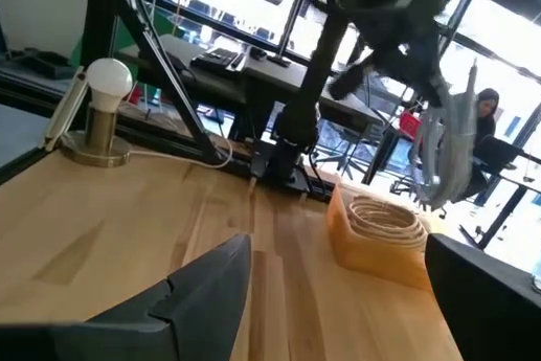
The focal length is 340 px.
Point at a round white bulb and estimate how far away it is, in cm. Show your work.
Pixel: (109, 73)
Endpoints: (105, 59), (116, 111)
Apparent size = sqrt((116 - 105)**2 + (111 - 59)**2) = 53 px
Physical size ~ 7.5 cm
Depth = focal length * physical size / apparent size = 340 * 7.5 / 53 = 48.1 cm
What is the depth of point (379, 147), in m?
2.744
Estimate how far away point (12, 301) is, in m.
0.292
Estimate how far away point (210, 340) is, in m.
0.074
